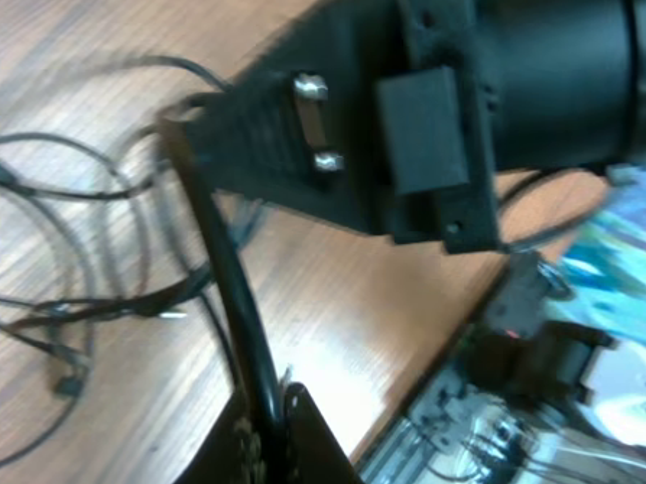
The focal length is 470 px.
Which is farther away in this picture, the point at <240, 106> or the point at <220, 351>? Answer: The point at <220, 351>
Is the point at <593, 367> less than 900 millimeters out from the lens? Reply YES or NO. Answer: YES
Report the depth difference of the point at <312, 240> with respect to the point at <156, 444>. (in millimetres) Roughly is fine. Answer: 70 millimeters
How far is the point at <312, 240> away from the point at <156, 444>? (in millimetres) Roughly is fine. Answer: 233 millimeters
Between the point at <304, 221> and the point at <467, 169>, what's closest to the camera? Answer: The point at <467, 169>
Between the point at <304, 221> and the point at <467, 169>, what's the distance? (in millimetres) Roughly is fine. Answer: 357 millimeters
